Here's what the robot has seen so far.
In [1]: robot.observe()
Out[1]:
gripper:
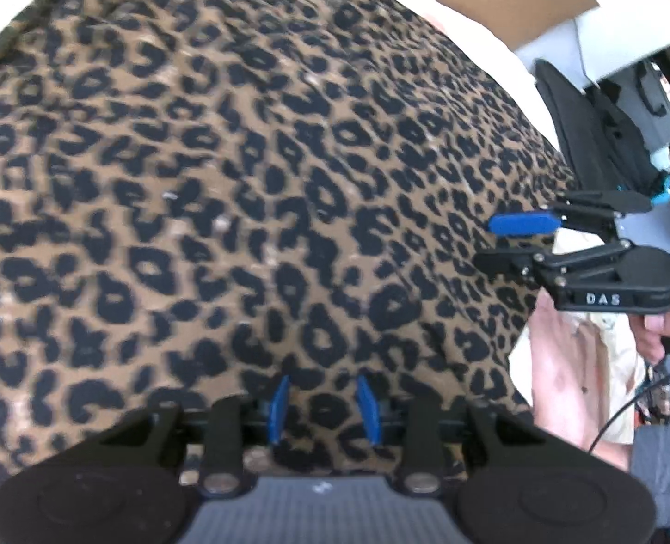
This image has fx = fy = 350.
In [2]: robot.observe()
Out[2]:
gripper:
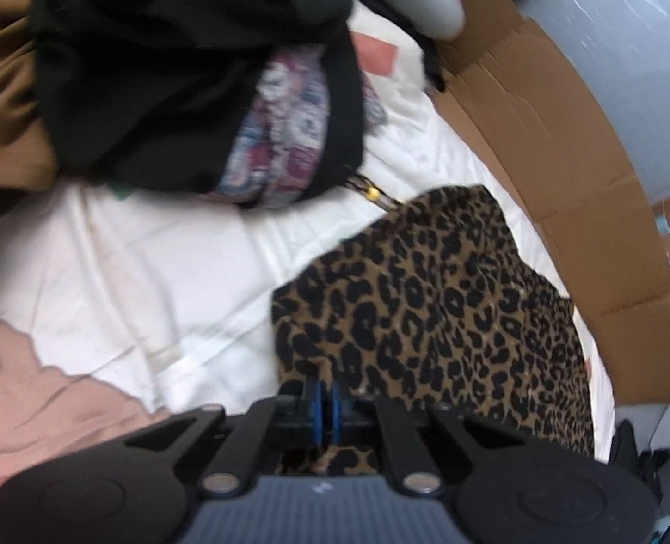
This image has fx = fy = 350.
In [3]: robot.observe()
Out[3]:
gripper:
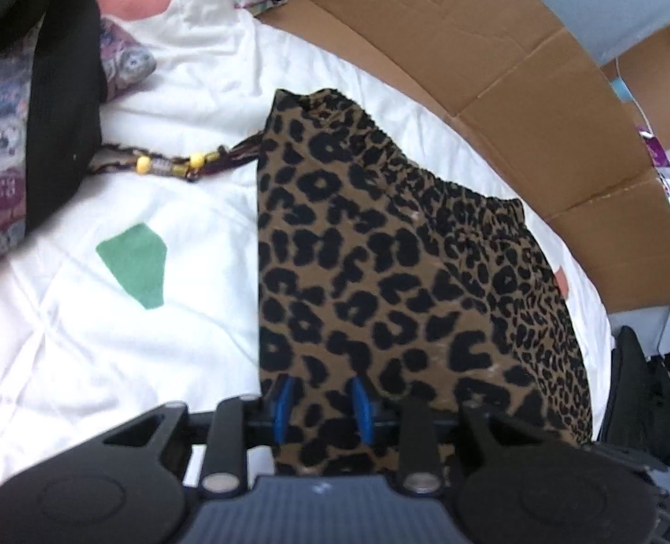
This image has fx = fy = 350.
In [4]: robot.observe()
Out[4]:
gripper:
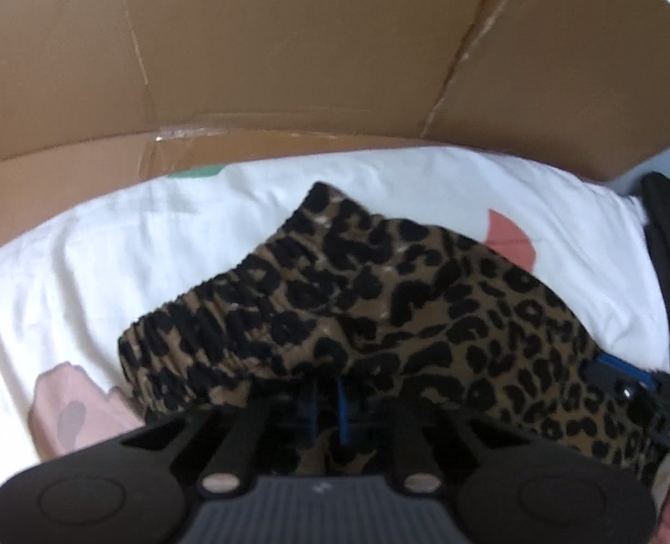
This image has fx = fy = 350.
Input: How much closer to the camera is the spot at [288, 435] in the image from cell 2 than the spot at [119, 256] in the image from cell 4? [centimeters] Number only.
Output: 7.8
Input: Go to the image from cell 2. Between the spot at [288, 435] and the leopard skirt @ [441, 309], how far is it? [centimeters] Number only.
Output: 22.0
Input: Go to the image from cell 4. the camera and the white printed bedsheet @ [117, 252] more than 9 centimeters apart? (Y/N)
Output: Y.
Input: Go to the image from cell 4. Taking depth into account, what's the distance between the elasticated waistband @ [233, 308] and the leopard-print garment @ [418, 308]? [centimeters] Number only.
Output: 8.5
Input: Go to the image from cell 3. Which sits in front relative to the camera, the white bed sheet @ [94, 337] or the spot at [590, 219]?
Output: white bed sheet @ [94, 337]
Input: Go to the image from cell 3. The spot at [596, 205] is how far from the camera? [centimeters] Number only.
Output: 37.9
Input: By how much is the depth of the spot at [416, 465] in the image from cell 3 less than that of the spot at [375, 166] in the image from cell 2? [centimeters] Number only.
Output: 23.4
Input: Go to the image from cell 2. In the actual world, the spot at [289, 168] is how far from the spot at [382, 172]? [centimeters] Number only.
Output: 12.2
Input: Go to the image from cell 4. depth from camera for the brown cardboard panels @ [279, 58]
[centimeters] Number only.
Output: 18.2
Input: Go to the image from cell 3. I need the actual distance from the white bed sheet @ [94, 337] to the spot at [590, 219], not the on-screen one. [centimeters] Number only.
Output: 57.9
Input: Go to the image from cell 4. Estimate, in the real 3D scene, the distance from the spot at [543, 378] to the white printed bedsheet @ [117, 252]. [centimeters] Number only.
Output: 26.0
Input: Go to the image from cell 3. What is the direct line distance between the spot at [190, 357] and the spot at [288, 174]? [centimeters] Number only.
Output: 12.1
